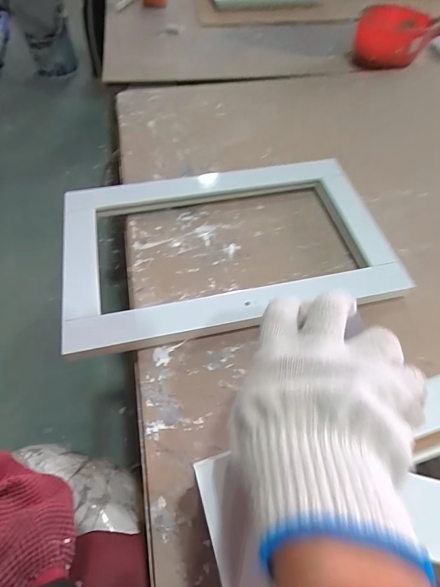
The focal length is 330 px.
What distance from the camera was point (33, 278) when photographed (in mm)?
1430

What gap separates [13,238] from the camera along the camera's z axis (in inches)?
57.40

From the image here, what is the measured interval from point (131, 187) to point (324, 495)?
47.2 centimetres

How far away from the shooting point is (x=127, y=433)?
3.519 ft

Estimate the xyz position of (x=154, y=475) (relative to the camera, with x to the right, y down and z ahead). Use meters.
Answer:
(-0.064, 0.177, 0.325)

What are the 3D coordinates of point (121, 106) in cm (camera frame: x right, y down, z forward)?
(-19.9, -37.8, 67.5)

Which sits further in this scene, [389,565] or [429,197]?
[429,197]

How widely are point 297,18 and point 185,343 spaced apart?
118.7 cm

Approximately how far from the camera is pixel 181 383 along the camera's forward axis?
1.217 ft

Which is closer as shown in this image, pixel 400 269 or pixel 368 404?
pixel 368 404

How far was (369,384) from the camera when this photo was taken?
159mm

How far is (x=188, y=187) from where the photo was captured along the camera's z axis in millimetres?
503

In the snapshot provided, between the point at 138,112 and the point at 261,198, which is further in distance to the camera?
the point at 138,112

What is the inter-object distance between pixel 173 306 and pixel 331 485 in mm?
296

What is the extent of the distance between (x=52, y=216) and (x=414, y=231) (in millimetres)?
1339

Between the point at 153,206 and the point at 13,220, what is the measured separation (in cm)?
125.6

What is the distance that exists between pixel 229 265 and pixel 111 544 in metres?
0.362

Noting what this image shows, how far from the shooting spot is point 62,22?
6.159ft

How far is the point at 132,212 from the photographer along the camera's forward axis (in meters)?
0.499

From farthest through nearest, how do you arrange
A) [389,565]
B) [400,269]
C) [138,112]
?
[138,112], [400,269], [389,565]

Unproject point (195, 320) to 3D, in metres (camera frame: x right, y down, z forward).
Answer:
(-0.028, 0.030, 0.382)

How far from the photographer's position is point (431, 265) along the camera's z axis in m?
0.472

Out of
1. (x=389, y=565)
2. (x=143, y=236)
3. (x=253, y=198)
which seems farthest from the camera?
(x=253, y=198)
